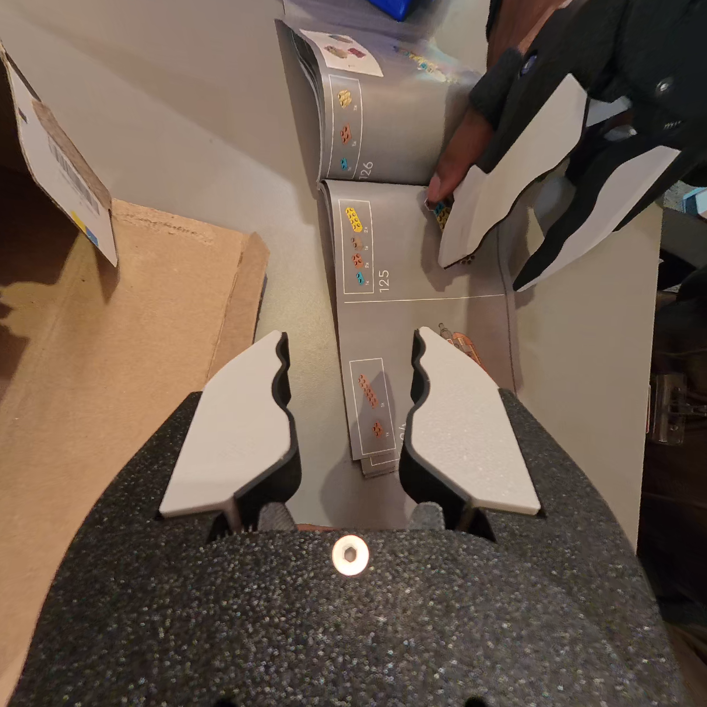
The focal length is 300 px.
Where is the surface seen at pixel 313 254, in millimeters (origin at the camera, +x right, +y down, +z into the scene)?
(-25, -63, 190)

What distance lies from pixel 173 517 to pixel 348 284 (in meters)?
0.150

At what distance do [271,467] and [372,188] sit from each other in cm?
18.5

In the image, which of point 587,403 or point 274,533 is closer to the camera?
point 274,533

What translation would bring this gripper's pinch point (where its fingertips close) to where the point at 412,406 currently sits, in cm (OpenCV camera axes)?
(3.7, 4.2, 3.9)

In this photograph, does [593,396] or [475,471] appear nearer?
[475,471]

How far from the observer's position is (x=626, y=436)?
0.226 meters

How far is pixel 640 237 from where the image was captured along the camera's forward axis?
0.283 m

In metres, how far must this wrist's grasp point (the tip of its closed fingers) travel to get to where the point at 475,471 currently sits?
0.090

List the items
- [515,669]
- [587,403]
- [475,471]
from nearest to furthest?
[515,669] < [475,471] < [587,403]

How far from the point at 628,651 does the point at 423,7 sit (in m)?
0.424

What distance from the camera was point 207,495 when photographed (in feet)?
0.206

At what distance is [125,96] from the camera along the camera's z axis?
17.8cm

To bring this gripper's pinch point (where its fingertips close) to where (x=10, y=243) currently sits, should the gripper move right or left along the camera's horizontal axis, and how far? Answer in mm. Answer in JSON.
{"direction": "left", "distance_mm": 167}

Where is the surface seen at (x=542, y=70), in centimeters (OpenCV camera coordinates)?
(7.3, -10.9, 11.4)

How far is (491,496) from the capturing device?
0.062 metres

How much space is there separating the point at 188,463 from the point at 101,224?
14.2 cm

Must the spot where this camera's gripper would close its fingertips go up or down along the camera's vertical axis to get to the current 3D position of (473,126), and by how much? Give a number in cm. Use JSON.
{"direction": "up", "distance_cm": 10.3}

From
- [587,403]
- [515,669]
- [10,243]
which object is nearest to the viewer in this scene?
[515,669]

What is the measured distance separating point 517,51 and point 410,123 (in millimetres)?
63

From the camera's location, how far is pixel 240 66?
205mm

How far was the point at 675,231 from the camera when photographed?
0.450m

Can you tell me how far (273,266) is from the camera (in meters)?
0.181

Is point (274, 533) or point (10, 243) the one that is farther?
point (10, 243)

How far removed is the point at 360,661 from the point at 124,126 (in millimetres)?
259

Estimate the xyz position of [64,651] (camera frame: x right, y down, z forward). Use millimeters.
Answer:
(-42, 43, 43)

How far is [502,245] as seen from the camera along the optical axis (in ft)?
0.733
